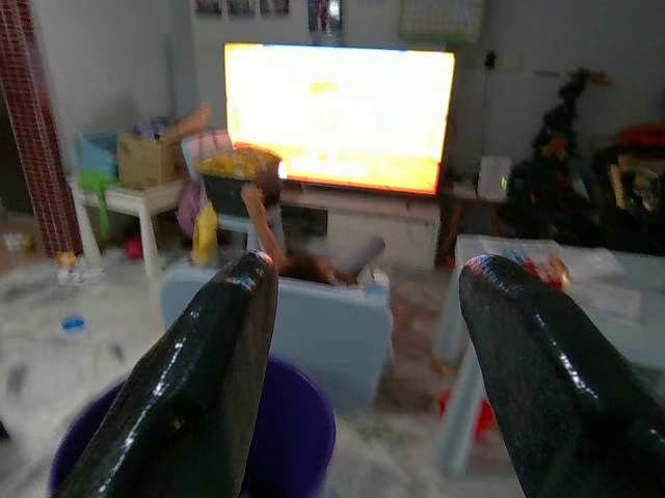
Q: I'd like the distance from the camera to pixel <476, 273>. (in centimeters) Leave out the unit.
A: 9.4
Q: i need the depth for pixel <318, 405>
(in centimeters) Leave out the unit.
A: 49.3
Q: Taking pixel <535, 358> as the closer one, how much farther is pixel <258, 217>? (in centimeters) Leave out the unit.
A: 131.0
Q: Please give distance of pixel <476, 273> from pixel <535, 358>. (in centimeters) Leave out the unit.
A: 3.0
